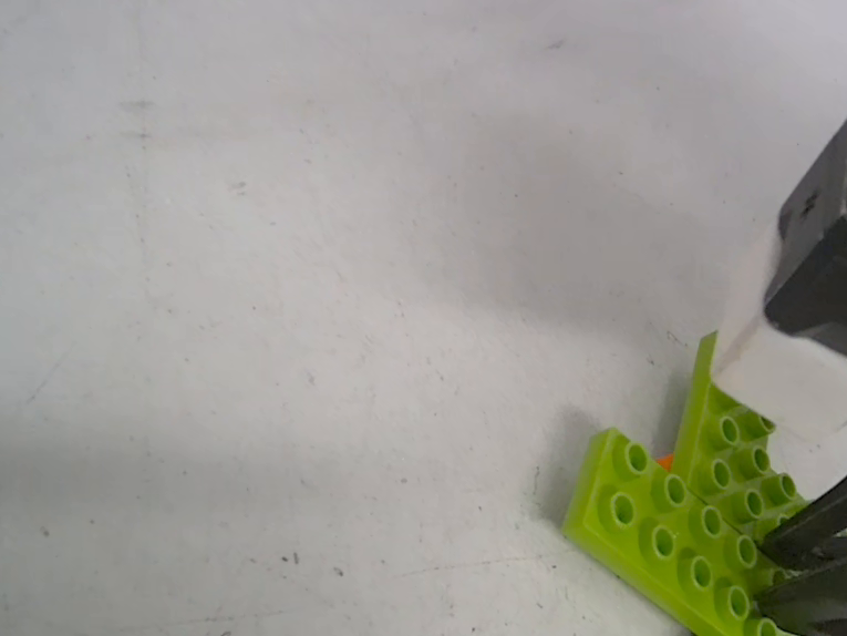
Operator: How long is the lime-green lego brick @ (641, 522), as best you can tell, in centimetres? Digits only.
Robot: 6.5
